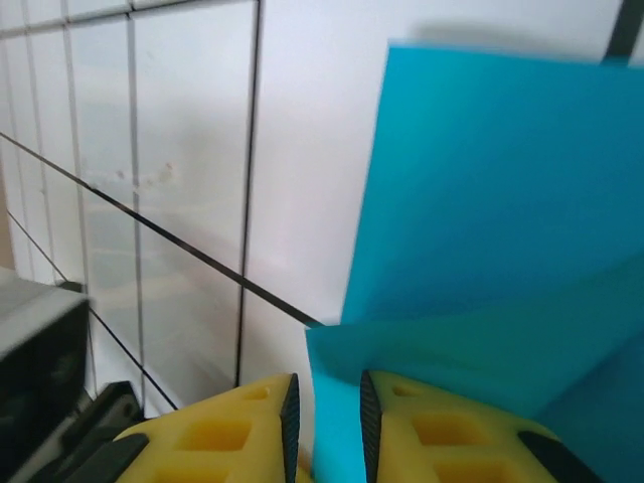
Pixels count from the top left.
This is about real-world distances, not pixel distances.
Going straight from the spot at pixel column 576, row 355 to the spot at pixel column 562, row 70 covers 5 centimeters.
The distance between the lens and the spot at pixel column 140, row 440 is 6 centimeters.
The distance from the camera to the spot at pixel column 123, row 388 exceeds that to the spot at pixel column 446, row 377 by 9 centimeters.
